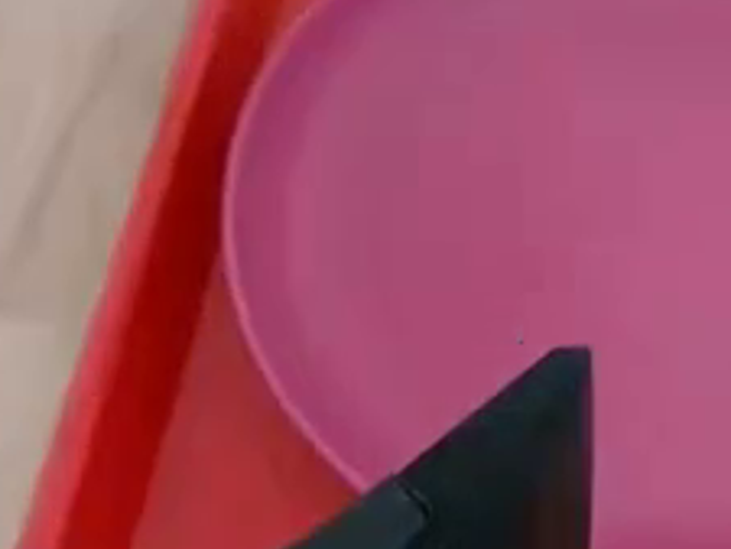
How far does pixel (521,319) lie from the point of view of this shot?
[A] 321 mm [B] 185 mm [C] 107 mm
[A]
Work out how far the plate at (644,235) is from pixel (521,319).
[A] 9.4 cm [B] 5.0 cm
[B]
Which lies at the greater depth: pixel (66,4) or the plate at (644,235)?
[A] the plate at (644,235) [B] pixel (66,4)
[B]
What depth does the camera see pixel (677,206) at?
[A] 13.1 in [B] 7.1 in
[A]
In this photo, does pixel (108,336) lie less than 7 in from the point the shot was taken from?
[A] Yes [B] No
[B]
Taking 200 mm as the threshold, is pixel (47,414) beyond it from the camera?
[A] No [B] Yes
[B]
